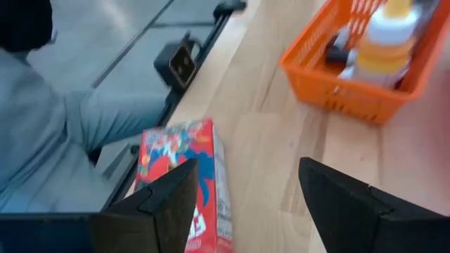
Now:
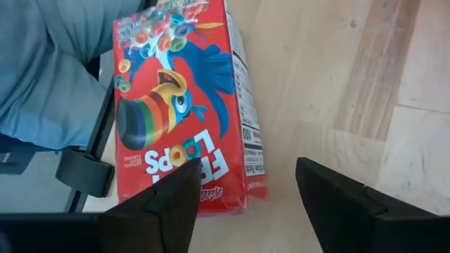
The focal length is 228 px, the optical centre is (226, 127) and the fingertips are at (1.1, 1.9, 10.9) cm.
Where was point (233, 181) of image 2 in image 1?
[208, 237]
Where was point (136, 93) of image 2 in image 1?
[151, 177]
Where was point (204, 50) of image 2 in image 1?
[198, 154]
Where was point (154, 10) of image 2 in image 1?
[170, 128]
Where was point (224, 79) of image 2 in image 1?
[209, 170]
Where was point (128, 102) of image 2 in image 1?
[144, 183]
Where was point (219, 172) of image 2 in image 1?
[199, 231]
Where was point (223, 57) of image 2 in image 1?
[209, 158]
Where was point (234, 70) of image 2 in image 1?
[215, 166]
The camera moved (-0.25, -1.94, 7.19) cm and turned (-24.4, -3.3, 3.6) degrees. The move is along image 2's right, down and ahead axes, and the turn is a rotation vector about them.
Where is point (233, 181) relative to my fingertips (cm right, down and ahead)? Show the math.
Same point in image 1: (208, 237)
Lens distortion: small
With the camera's turn undone = (208, 237) rotated by (24.4, 3.3, -3.6) degrees = (226, 133)
Disparity in y = 133 - 181 = -48 px
Pixels from centre = 133 - 127 = 6 px
Depth = (focal length * move down - pixels from centre * move ahead) / disparity = (228 * (-1.94) - 6 * 7.19) / (-48) = (-442.32 - 43.14) / (-48) = -485.46 / (-48) = 10.1 cm
Right of the camera = (x - centre x) * depth / focal length = (233 - 226) * 10.1 / 228 = 0.3 cm
Down from the camera = (y - centre y) * depth / focal length = (181 - 127) * 10.1 / 228 = 2.4 cm
Offset = (right, down, depth) - fingertips = (0.3, 2.4, 10.1) - (1.1, 1.9, 10.9) = (-0.8, 0.5, -0.8) cm
Between the fingers? yes
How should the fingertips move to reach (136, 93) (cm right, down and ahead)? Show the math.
Same point in image 1: (151, 177)
Lens distortion: small
With the camera's turn undone = (151, 177) rotated by (24.4, 3.3, -3.6) degrees = (166, 83)
Disparity in x = 166 - 136 = 30 px
Pixels from centre = 166 - 226 = -60 px
Depth = (focal length * move right - pixels from centre * move ahead) / disparity = (228 * (-0.25) - (-60) * 7.19) / 30 = (-57 - (-431.4)) / 30 = 374.4 / 30 = 12.5 cm
Right of the camera = (x - centre x) * depth / focal length = (136 - 226) * 12.5 / 228 = -4.9 cm
Down from the camera = (y - centre y) * depth / focal length = (93 - 127) * 12.5 / 228 = -1.9 cm
Offset = (right, down, depth) - fingertips = (-4.9, -1.9, 12.5) - (1.1, 1.9, 10.9) = (-6.0, -3.8, 1.6) cm
Between the fingers? no
